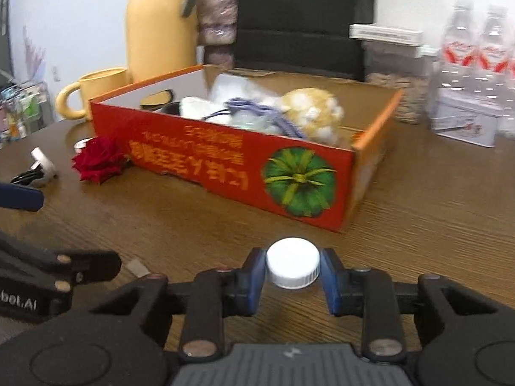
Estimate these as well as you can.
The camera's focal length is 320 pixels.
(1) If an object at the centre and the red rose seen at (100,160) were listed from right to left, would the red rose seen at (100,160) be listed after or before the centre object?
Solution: after
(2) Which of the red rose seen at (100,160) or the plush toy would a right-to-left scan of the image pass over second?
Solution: the red rose
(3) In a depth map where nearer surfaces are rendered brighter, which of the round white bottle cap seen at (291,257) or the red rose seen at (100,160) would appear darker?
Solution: the red rose
